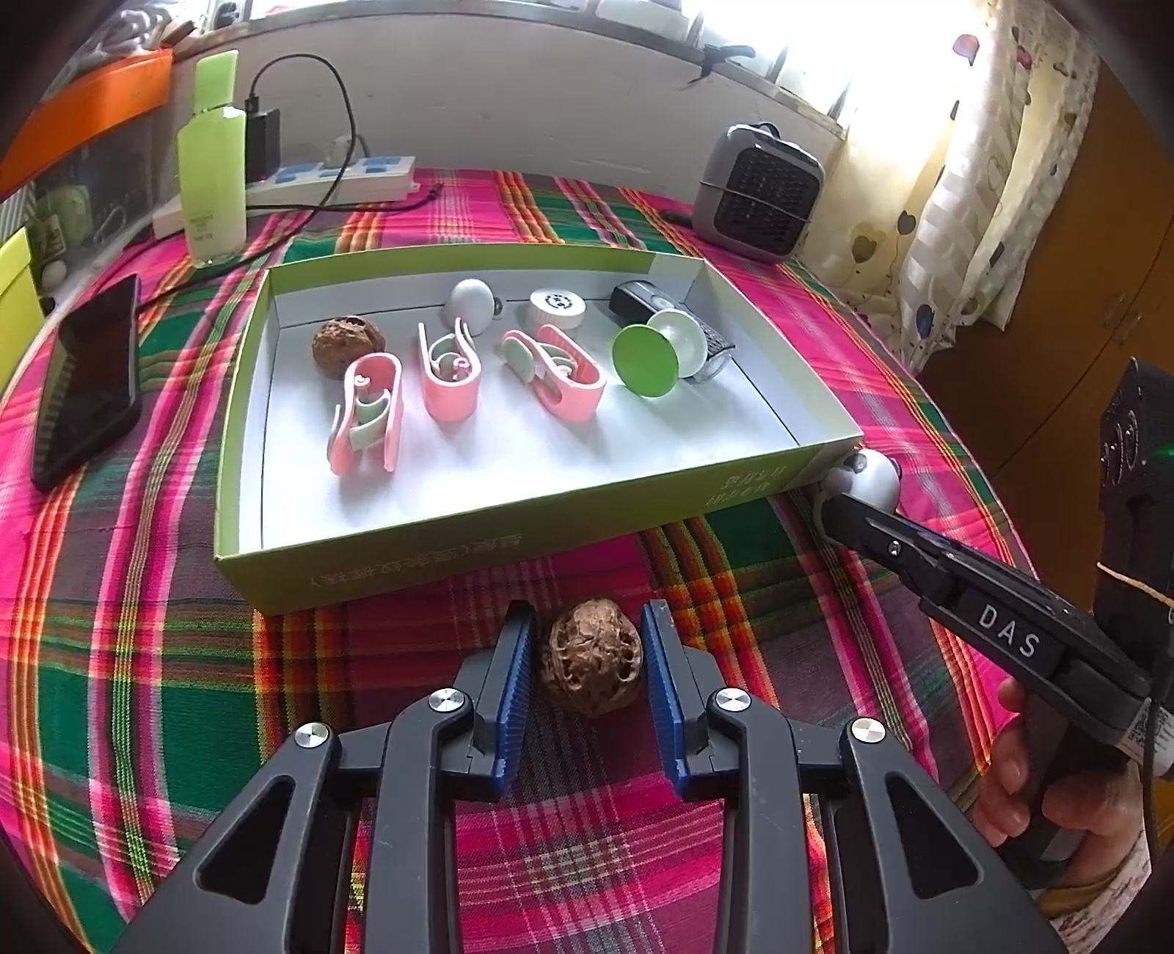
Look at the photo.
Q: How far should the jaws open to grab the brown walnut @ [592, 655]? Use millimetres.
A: 27
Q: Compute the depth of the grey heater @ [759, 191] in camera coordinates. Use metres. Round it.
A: 0.33
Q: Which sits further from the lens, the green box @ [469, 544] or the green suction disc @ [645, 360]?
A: green suction disc
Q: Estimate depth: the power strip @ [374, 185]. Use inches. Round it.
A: 11
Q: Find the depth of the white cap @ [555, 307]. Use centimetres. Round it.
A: 19
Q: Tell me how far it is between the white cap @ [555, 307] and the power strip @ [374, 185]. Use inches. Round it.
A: 9
